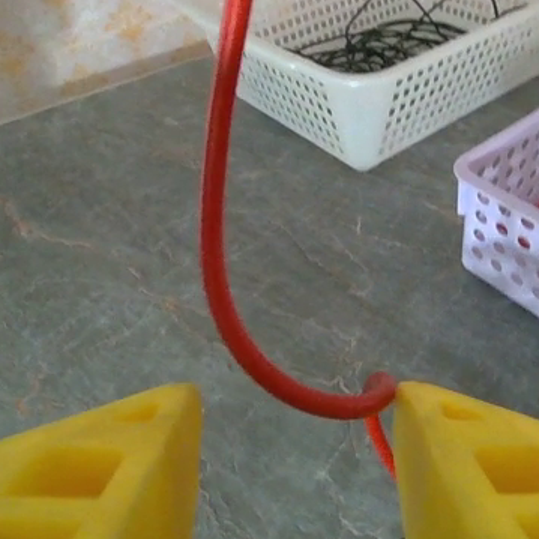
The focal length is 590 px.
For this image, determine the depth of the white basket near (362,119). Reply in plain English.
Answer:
The depth is 420 mm.
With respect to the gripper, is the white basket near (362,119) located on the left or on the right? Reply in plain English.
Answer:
My answer: right.
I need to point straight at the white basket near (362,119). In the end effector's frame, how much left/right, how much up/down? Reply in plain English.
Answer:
Shift 46 mm right and 66 mm down.
